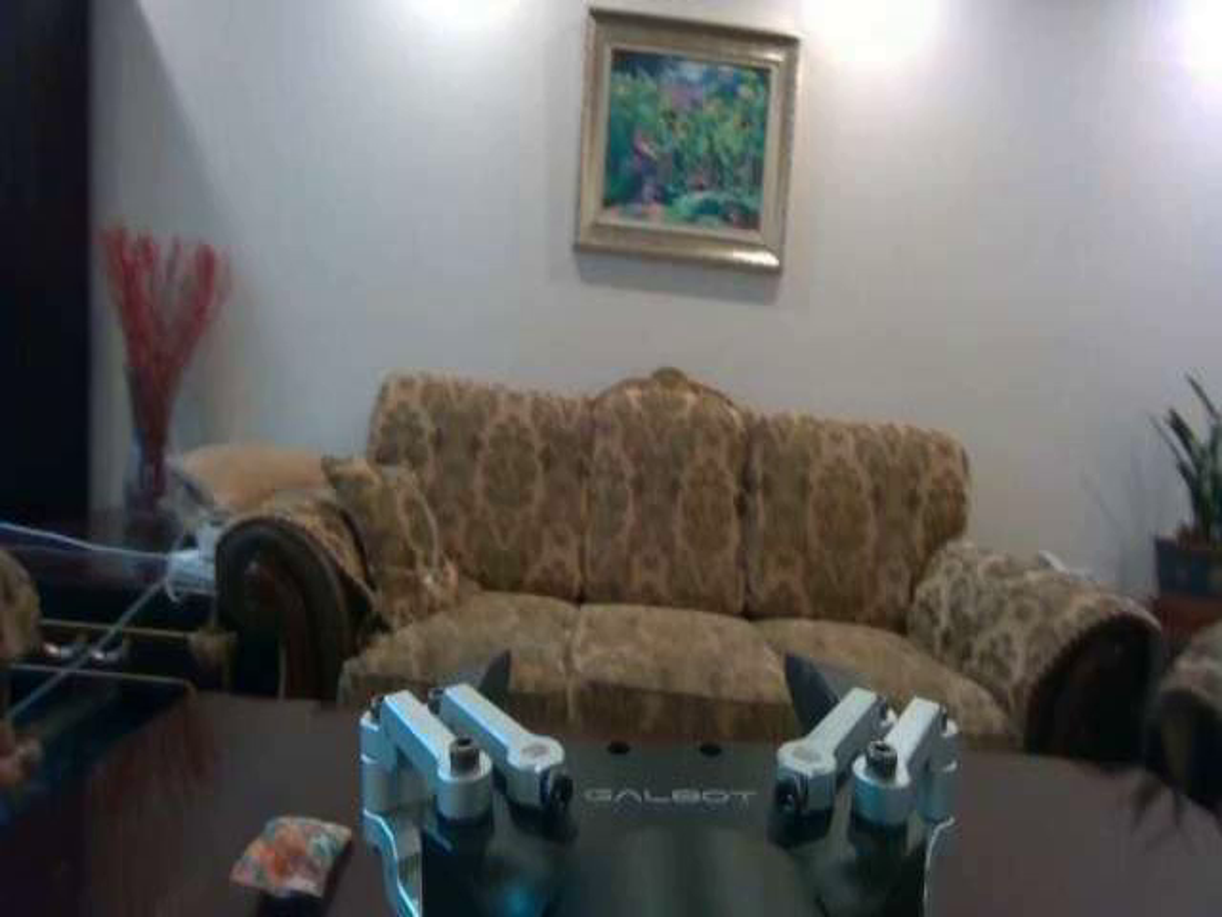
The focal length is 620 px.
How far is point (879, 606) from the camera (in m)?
1.97
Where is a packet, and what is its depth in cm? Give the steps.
Pixel: (293, 853)
Opposite edges: (254, 841), (329, 868)
Span in pixels = sqrt((329 - 254)**2 + (868 - 841)**2) = 80 px
Actual span ~ 8.3 cm
Depth = focal length * actual span / span in pixels = 620 * 8.3 / 80 = 64.3 cm
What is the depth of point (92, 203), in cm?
226.1
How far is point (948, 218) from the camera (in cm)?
231.8
